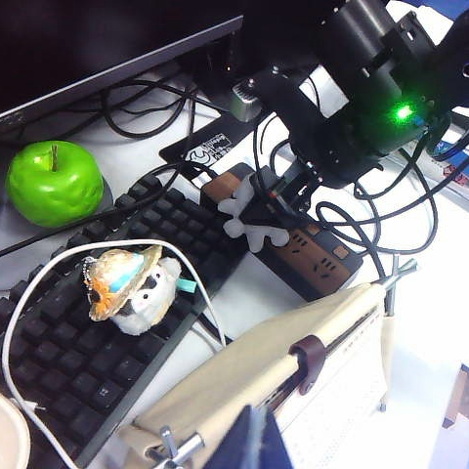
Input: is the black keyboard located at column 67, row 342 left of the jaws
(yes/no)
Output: Yes
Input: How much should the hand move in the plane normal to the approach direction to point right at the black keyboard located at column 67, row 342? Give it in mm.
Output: 176 millimeters left, then 165 millimeters down
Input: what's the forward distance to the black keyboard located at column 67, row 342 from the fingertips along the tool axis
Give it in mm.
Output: 200 millimeters
